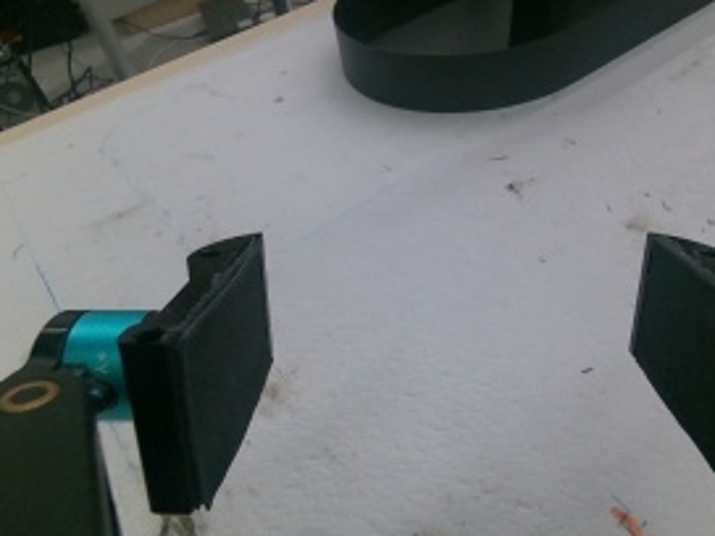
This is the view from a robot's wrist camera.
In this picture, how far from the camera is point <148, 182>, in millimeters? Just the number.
290
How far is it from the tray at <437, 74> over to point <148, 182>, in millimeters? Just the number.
151
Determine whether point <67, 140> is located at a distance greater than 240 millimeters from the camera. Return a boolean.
true
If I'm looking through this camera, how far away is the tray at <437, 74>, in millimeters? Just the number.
269
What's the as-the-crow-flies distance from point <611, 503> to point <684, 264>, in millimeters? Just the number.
78
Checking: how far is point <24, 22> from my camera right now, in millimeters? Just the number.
2195
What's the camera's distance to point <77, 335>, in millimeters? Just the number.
83
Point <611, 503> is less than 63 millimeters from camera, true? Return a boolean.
false
